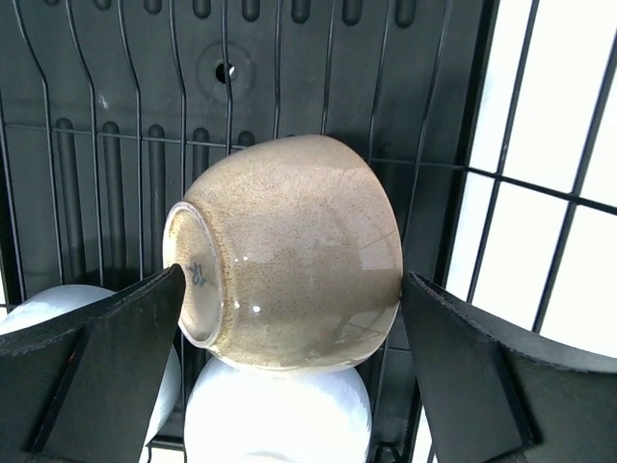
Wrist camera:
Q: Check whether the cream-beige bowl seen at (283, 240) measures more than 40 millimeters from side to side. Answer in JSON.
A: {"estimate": true}
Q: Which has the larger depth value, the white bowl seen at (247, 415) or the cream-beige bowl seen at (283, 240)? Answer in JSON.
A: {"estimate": "white bowl"}
